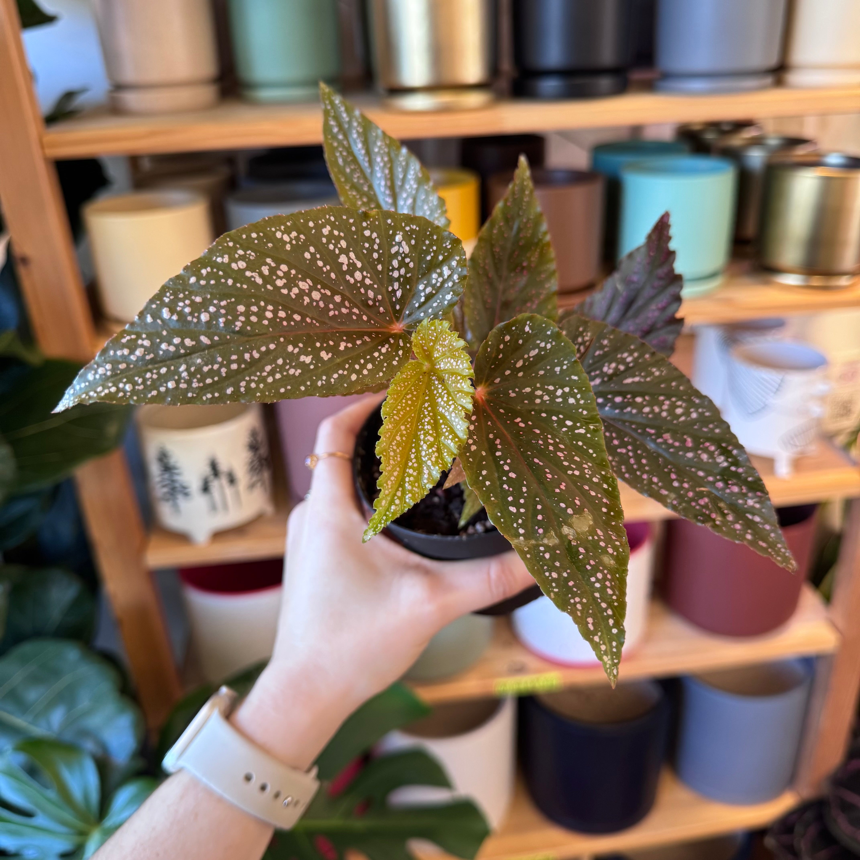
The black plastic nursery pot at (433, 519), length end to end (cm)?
10.6
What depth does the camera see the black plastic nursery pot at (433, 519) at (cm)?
55.4
